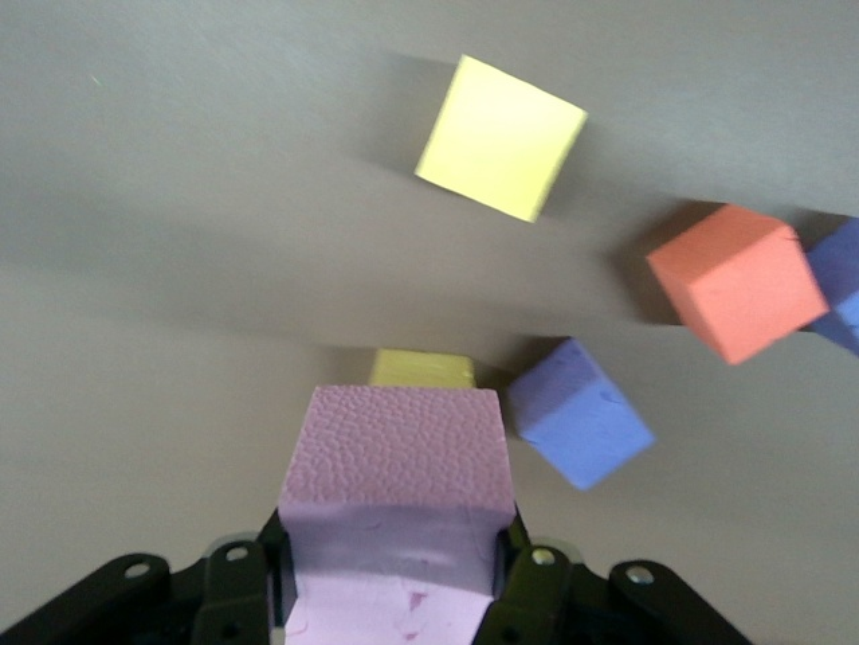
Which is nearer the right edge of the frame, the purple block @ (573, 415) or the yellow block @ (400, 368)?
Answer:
the purple block
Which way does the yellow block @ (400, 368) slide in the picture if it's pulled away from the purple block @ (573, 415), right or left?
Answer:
left
